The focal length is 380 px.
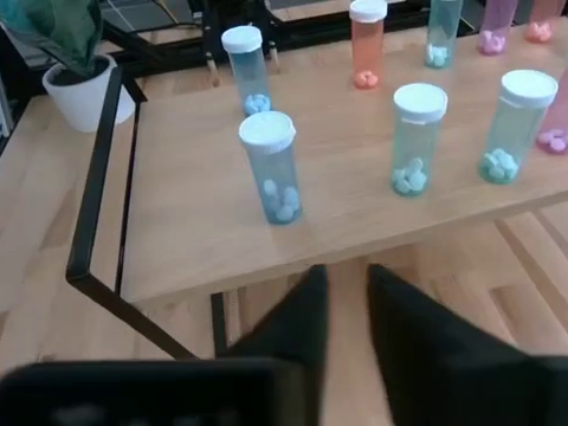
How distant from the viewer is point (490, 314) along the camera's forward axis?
0.316 m

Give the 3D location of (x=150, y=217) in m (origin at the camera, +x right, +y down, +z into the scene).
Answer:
(-0.082, 0.003, 0.245)

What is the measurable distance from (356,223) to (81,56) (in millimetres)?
480

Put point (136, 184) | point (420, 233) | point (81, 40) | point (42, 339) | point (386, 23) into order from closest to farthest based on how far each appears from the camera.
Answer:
point (420, 233) < point (136, 184) < point (42, 339) < point (81, 40) < point (386, 23)

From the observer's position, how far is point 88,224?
199 mm

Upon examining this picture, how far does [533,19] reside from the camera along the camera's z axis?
0.316 m

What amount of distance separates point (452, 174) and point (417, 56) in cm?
15.0

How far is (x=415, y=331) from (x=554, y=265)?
0.356 m

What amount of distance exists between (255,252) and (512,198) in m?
0.153

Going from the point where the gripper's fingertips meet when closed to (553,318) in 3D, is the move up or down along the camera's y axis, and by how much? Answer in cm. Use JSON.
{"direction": "down", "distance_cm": 7.2}

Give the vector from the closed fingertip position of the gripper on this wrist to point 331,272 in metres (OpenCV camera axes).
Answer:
(0.027, 0.039, 0.260)

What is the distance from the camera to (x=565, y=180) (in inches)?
8.46

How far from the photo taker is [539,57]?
0.304m

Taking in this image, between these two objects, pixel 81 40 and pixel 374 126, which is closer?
pixel 374 126

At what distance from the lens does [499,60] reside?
0.307m

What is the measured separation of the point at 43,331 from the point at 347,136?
1.080 feet

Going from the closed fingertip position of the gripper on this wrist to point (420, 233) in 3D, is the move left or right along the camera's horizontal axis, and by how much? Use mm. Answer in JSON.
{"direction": "right", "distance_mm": 58}

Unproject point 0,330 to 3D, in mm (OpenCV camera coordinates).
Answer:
(-263, 110, 378)

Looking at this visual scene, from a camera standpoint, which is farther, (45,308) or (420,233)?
(45,308)

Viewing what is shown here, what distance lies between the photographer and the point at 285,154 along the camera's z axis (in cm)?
19.3

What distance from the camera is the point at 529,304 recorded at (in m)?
0.316

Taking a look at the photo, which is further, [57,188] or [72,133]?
[72,133]

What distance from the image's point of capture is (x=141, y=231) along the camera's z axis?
0.237 m

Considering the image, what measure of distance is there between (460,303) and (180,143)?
27.0 centimetres

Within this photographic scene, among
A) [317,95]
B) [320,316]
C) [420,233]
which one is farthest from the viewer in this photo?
[317,95]

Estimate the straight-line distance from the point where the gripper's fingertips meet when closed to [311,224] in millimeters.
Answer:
115

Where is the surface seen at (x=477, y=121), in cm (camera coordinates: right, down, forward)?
(13.9, -6.6, 26.1)
